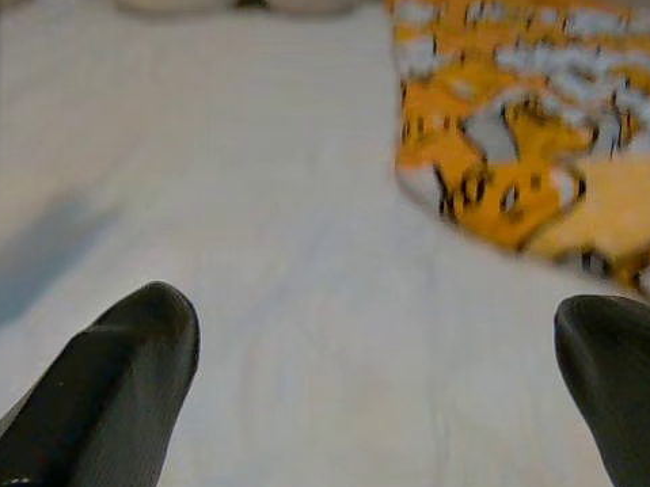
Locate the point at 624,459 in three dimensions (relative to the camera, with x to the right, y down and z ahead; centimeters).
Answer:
(4.5, 3.2, 8.1)

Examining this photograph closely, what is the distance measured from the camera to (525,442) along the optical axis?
266 millimetres

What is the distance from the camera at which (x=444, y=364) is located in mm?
307

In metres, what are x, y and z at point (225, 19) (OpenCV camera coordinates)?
(-0.168, -0.379, 0.948)

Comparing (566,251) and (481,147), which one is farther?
(481,147)

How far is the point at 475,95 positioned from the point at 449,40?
0.245 m

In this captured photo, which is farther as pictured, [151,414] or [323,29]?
[323,29]

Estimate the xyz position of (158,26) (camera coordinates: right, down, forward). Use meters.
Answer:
(-0.270, -0.350, 0.906)

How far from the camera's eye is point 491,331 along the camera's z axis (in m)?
0.326

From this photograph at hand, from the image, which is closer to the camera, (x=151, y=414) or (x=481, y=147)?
(x=151, y=414)

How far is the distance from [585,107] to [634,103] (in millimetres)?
67

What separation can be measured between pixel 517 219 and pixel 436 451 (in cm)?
20.2

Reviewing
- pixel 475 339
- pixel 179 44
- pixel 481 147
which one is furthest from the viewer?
pixel 179 44

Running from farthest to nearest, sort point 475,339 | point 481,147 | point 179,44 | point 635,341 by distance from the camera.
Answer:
1. point 179,44
2. point 481,147
3. point 475,339
4. point 635,341

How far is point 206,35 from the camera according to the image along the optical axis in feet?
2.836

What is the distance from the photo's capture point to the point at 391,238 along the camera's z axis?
410mm

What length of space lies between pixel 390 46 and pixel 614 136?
0.399m

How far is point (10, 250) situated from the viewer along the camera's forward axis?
1.266ft

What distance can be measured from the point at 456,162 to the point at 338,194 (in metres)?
0.102

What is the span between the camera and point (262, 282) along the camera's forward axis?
1.200 feet

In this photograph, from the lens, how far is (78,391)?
6.5cm

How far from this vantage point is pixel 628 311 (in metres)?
0.086

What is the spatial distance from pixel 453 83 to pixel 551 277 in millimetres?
375
